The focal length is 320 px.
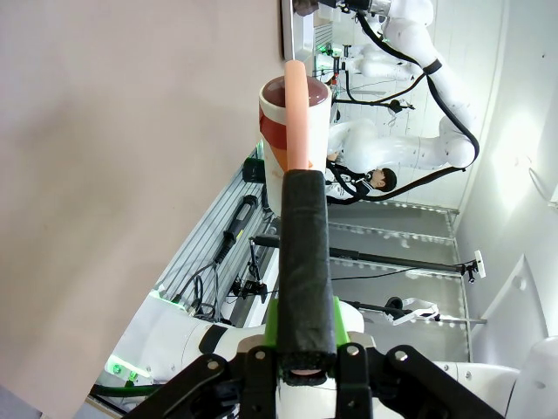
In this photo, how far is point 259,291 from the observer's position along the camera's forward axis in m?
0.960

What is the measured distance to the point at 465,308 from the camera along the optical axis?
296.3 centimetres

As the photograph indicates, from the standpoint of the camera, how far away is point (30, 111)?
0.534ft

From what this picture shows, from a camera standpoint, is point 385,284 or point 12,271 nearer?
point 12,271

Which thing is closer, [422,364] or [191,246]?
[422,364]

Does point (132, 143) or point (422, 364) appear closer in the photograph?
point (422, 364)

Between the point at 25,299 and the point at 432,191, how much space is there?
15.257ft

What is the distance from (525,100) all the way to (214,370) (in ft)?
11.517

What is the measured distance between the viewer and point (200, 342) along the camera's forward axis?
0.415 m

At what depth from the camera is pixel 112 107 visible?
9.69 inches

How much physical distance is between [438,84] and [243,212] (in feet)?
2.219

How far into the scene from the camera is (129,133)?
276mm

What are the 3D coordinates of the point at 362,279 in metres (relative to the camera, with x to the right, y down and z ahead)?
(0.959, 0.746, 3.478)

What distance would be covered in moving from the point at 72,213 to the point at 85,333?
0.113 meters

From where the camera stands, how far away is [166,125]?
1.089ft

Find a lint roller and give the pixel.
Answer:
(296, 114)

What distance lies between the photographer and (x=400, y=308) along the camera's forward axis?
156.7 centimetres

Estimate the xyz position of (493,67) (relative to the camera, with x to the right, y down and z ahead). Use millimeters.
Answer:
(2533, -1731, 2829)
